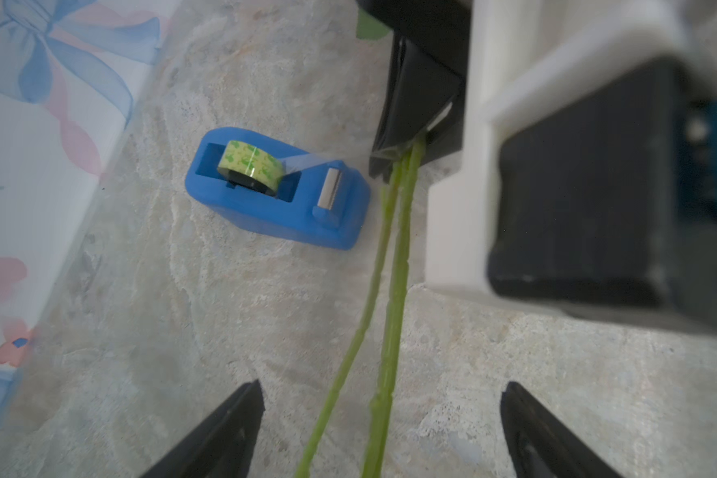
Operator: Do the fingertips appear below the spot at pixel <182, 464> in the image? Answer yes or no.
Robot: no
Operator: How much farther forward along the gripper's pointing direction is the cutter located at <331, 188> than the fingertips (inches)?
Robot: 3.9 inches
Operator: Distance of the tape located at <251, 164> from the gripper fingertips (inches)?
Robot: 5.6 inches
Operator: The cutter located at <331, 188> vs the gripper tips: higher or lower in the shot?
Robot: higher
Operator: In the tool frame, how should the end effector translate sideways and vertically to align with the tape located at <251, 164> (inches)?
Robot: left by 3.2 inches; up by 2.0 inches
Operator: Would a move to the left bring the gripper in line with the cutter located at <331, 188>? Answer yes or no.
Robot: yes
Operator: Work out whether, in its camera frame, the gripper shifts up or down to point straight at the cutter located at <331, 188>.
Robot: up
